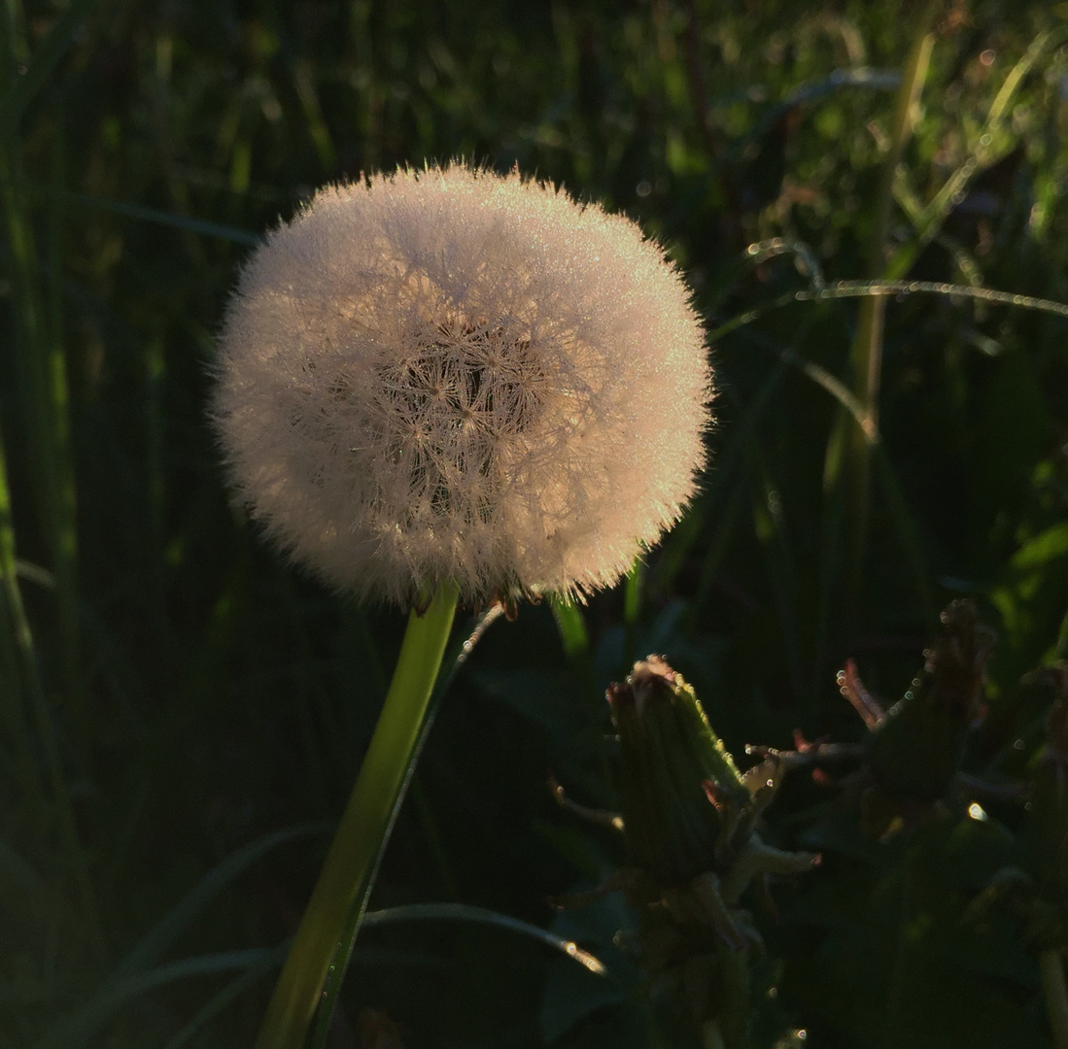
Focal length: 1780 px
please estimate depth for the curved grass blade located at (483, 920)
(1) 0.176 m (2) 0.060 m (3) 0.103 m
(1)
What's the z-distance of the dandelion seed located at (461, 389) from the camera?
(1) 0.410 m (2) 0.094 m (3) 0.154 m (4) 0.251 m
(3)
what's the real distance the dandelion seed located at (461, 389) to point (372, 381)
0.008 m
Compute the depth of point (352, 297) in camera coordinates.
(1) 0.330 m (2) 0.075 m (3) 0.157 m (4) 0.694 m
(3)
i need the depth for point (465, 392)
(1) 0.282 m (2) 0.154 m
(2)
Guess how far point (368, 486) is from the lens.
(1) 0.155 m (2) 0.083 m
(1)
